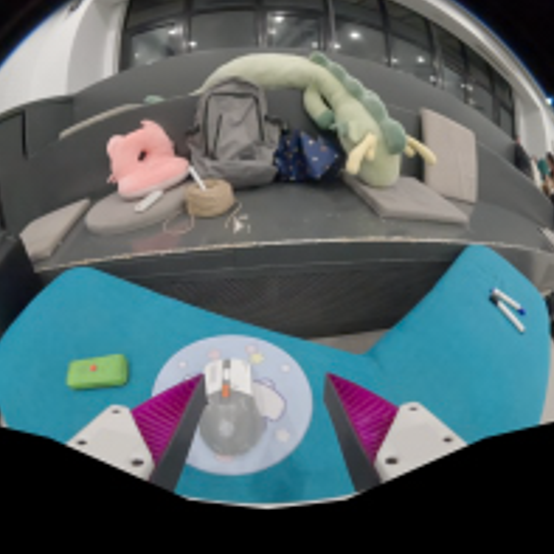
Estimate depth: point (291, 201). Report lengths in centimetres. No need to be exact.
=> Around 79 centimetres.
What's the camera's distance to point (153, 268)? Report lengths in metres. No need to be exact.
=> Roughly 0.55 metres from the viewpoint.
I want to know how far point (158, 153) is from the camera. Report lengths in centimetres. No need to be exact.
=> 81 centimetres, roughly.
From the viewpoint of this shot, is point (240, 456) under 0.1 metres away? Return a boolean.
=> False
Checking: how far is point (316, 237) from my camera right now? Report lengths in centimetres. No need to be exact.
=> 60 centimetres, roughly.
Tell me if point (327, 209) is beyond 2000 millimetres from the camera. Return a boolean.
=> False
